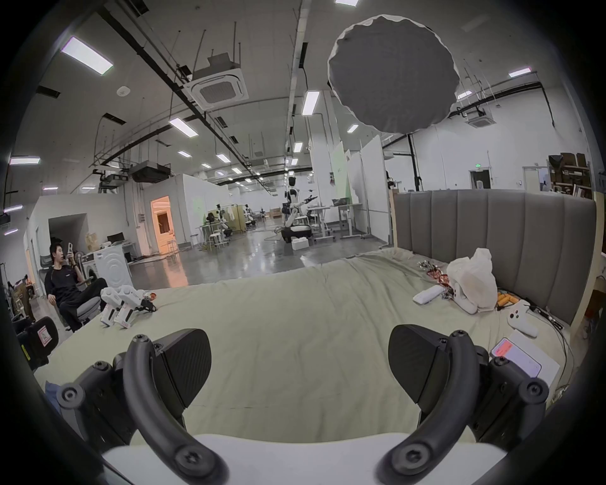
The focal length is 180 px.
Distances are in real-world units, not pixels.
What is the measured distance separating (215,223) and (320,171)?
397.3 cm

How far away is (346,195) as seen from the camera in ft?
12.326

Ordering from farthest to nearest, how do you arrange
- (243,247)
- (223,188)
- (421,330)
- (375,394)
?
(223,188), (243,247), (375,394), (421,330)

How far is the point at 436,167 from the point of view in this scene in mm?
5913

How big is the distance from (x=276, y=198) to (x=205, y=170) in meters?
3.462

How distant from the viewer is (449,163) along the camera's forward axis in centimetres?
518.6

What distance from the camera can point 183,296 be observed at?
2.647 feet

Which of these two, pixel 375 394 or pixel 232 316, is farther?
pixel 232 316

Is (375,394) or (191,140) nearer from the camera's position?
(375,394)

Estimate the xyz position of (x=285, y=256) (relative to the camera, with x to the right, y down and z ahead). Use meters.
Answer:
(-0.323, 0.241, 3.257)

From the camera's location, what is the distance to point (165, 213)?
5.803 m

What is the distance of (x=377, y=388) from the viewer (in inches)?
10.14

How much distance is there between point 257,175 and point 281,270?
5690 millimetres

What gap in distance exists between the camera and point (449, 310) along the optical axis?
0.406m

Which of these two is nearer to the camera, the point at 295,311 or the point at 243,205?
the point at 295,311

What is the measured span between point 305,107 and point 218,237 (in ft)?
15.026

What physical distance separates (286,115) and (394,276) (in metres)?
7.060

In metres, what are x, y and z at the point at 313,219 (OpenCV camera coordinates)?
(0.291, -0.647, 4.999)

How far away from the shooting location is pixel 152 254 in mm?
5483

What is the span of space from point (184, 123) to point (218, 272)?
3.680 metres

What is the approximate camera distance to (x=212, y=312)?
639 millimetres

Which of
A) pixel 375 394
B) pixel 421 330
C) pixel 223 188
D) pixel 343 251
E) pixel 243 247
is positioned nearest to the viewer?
pixel 421 330

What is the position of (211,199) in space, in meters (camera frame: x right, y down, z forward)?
(-3.833, -1.831, 6.730)
